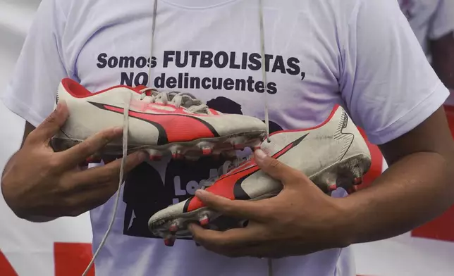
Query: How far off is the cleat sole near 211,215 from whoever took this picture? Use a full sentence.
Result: From the lens, the cleat sole near 211,215 is about 83.3 cm away.
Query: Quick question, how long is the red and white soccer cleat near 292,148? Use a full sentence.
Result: The object referred to as the red and white soccer cleat near 292,148 is roughly 26.7 cm long.
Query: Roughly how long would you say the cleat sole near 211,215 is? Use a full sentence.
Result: The longest visible dimension of the cleat sole near 211,215 is 26.2 cm.
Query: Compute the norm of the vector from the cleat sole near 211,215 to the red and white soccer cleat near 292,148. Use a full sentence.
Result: From the cleat sole near 211,215 to the red and white soccer cleat near 292,148 it is 12.6 cm.
